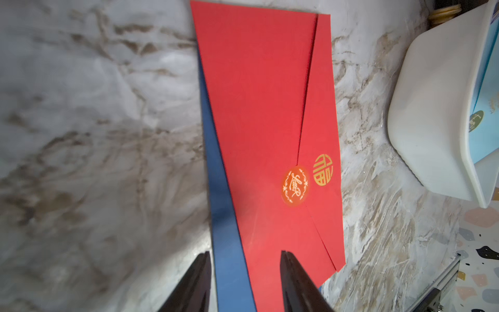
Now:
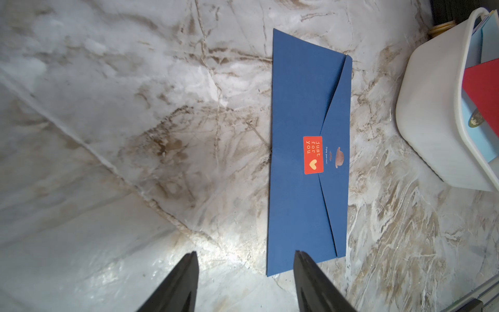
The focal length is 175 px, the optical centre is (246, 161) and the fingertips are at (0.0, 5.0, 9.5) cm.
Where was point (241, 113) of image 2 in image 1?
[183, 135]
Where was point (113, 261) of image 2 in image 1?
out of view
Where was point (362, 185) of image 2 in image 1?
[347, 206]
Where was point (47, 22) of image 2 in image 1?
out of view
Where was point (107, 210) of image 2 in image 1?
out of view
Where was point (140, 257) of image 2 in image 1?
out of view
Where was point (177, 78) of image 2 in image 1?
[49, 83]
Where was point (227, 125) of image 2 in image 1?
[159, 156]
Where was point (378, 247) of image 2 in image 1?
[357, 268]
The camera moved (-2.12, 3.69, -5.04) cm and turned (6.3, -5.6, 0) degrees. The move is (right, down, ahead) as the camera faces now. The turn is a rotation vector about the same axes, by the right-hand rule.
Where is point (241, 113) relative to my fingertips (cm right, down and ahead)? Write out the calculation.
Same point in image 1: (183, 135)
Lens distortion: small
Without the rotation = (183, 135) rotated by (-6.3, 5.6, 0) degrees = (202, 155)
Shift in y = 155 - 113 = 42 px
Pixels from centre = 155 - 161 = -6 px
Depth = (focal length · move down - pixels from centre · move ahead) / shift = (175 · 3.69 - (-6) · (-5.04)) / 42 = (645.75 - 30.24) / 42 = 615.51 / 42 = 14.7 cm
Right of the camera ≈ -0.4 cm
Down from the camera ≈ -3.8 cm
From the fingertips = (right, down, depth) - fingertips = (-0.4, -3.8, 14.7) - (0.0, 5.0, 9.5) = (-0.4, -8.8, 5.2) cm
Between the fingers? no
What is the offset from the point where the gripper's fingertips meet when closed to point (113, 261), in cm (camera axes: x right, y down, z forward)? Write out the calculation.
Same point in image 1: out of view, so can't triangulate
Depth by eye ≈ 11.6 cm
Right of the camera ≈ -8.9 cm
Down from the camera ≈ 6.2 cm
From the fingertips = (right, down, depth) - fingertips = (-8.9, 6.2, 11.6) - (0.0, 5.0, 9.5) = (-8.9, 1.2, 2.1) cm
Between the fingers? no
